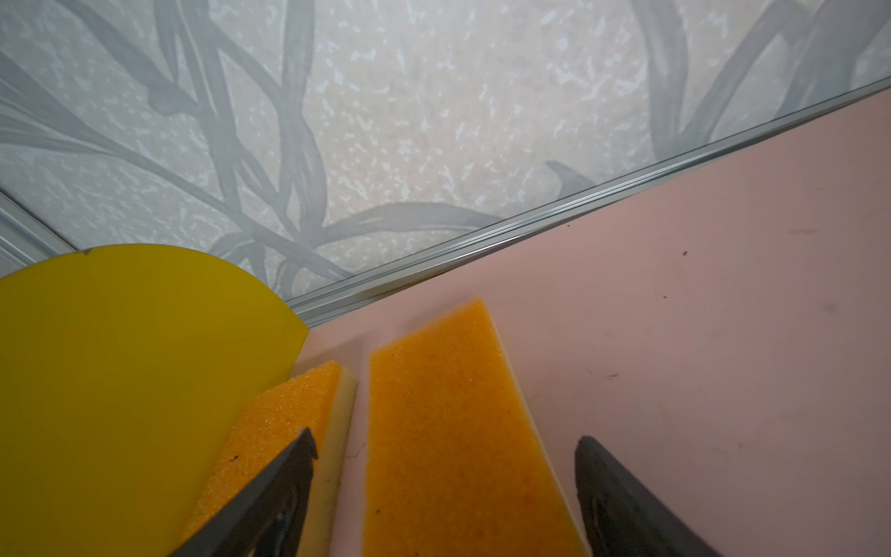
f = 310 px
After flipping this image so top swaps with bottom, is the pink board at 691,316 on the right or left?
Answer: right
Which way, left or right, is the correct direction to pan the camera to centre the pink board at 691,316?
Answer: right
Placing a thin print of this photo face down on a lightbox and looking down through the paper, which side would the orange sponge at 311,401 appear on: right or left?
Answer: right
